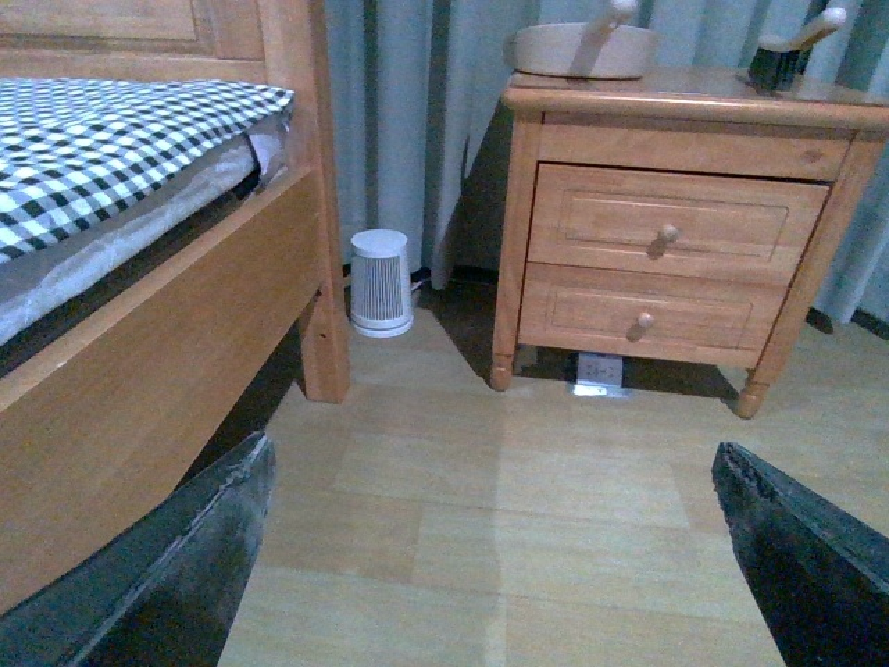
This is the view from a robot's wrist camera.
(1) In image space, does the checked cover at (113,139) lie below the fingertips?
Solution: Nope.
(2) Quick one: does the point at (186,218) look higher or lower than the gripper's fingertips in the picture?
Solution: Higher.
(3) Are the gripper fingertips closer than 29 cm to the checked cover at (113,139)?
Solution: Nope.
